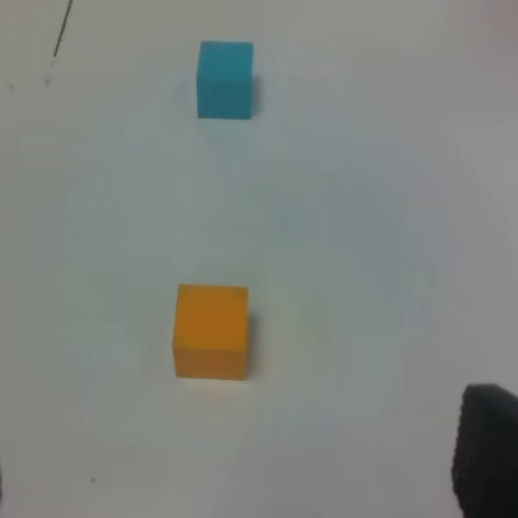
Using screen coordinates where y increases downward, is the dy needed to move a cursor from the orange block at <210, 328> to the blue block at <225, 67> negative or positive?

negative

To drag a selection box from the center of the orange block at <210, 328> to the center of the blue block at <225, 67> in top-origin pixel coordinates, would the y displacement be negative or positive?

negative

